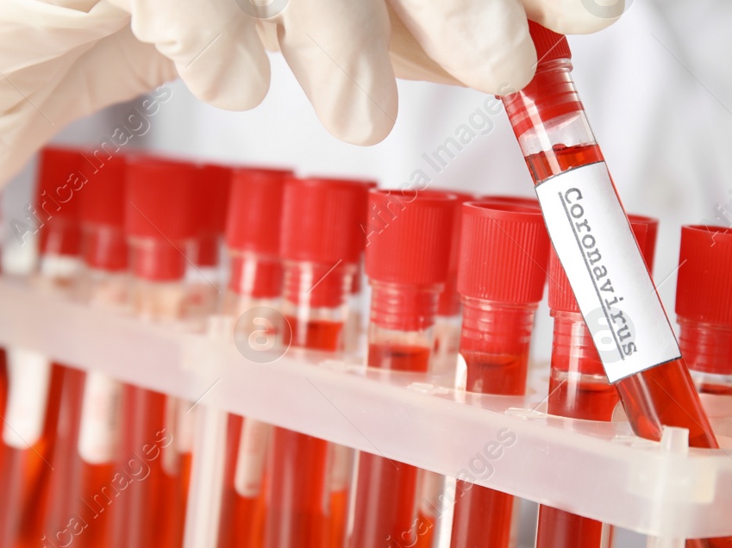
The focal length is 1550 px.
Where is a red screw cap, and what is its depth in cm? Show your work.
Position in the image: (322, 234)
Edge pixels: (313, 305), (328, 179)
Span in pixels = sqrt((328 - 313)^2 + (305 - 179)^2) = 127 px
Physical span ≈ 2.4 cm
Distance = focal length * physical span / span in pixels = 1550 * 2.4 / 127 = 29.3 cm
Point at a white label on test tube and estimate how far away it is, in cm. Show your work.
Position in the image: (605, 270)
Edge pixels: (566, 171), (644, 370)
Span in pixels = sqrt((644 - 566)^2 + (370 - 171)^2) = 214 px
Physical span ≈ 3.4 cm
Distance = focal length * physical span / span in pixels = 1550 * 3.4 / 214 = 24.6 cm
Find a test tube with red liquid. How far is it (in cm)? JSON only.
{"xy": [611, 280], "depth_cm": 24.4}
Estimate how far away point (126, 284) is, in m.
0.333
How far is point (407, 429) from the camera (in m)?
0.258
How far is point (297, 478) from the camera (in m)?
0.286
